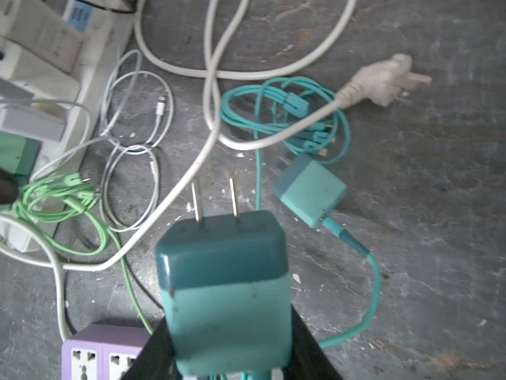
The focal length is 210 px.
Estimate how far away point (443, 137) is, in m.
0.172
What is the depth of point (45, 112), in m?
0.236
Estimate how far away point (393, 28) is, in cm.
18.7
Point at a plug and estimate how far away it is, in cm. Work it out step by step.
Location: (223, 280)
Opposite edges: (159, 285), (288, 272)
Apparent size = √((288 − 159)² + (285 − 272)²) = 130 px
Physical size ≈ 3.9 cm
Depth = focal length × physical size ÷ apparent size = 210 × 3.9 ÷ 130 = 6.3 cm
